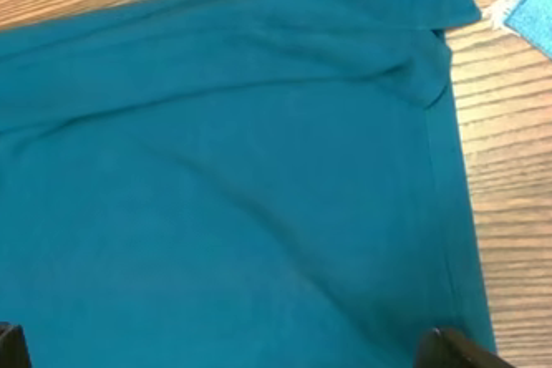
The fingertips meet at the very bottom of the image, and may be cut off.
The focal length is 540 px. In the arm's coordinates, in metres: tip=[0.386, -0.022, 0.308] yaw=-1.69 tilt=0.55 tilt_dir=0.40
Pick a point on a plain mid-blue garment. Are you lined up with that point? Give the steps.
Plain mid-blue garment: pixel (148, 178)
Where the gripper would land: (345, 220)
Gap right in the picture ≈ -0.161 m
Gap up in the picture ≈ 0.031 m
Picture right, in the arm's axes = (cos(yaw), sin(yaw)) = (cos(-1.69), sin(-1.69)) = (-0.119, -0.993)
Picture up, in the arm's axes = (-sin(yaw), cos(yaw)) = (0.993, -0.119)
Move = gap right × picture right + gap up × picture up = -0.161 × (-0.119, -0.993) + 0.031 × (0.993, -0.119) = (0.050, 0.156) m
Target = tip + move = (0.386, -0.022) + (0.050, 0.156) = (0.436, 0.134) m
Distance to move = √(0.050² + 0.156²) = 0.164 m
Lined up (within 0.02 m)? 0.164 ≥ 0.02, so no
